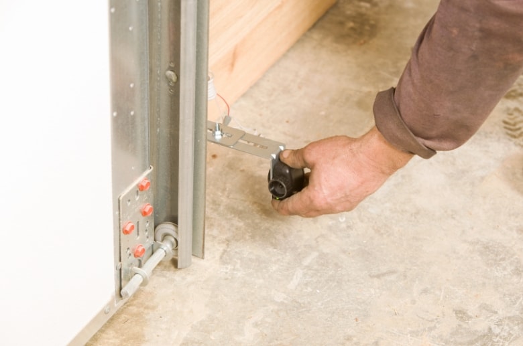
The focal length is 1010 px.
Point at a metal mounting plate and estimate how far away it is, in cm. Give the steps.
Location: (139, 227)
Edges: (119, 290), (150, 167)
Size in pixels = sqrt((150 - 119)^2 + (290 - 167)^2) = 127 px
Physical size ≈ 15.4 cm
Depth = focal length * physical size / size in pixels = 1010 * 15.4 / 127 = 122.5 cm
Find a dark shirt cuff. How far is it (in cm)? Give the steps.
Location: (396, 126)
Edges: (376, 95), (424, 158)
Size in pixels = sqrt((424 - 376)^2 + (158 - 95)^2) = 79 px
Physical size ≈ 9.1 cm
Depth = focal length * physical size / size in pixels = 1010 * 9.1 / 79 = 116.3 cm
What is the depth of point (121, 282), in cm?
122.8
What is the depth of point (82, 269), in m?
1.113
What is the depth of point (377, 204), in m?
1.460
